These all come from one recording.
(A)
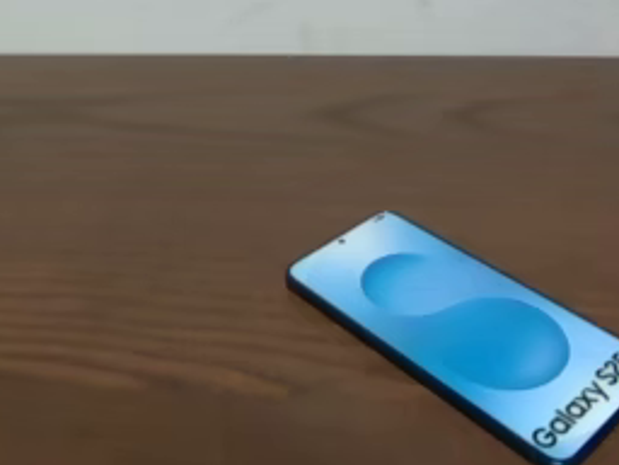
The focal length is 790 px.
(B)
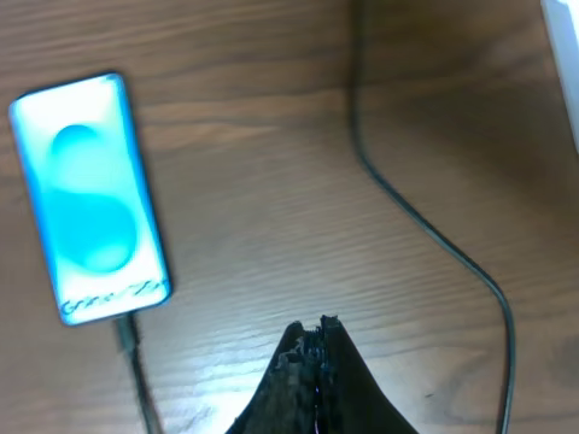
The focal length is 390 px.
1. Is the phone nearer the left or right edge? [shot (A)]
right
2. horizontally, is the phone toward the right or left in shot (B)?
left
